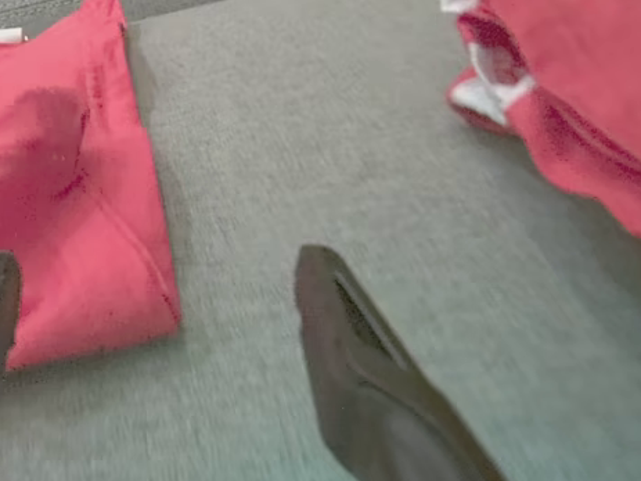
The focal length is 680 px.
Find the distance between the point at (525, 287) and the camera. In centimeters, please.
Approximately 17.2 cm.

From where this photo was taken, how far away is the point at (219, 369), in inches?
6.0 in.

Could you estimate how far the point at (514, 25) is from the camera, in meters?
It's 0.178 m away.

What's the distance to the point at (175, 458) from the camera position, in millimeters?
Depth: 138 mm.

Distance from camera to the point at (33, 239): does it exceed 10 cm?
Yes

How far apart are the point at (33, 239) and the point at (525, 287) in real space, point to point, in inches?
About 4.6 in, straight-line.

